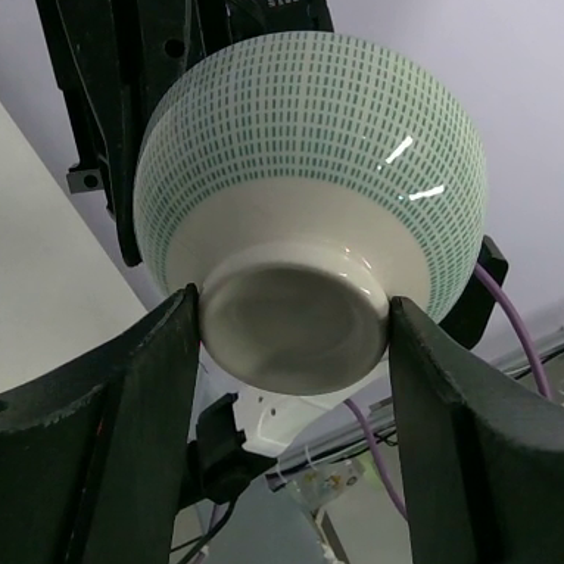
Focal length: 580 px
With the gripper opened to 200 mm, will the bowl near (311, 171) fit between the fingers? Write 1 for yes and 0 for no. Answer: 1
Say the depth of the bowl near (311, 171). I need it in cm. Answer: 14.0 cm.
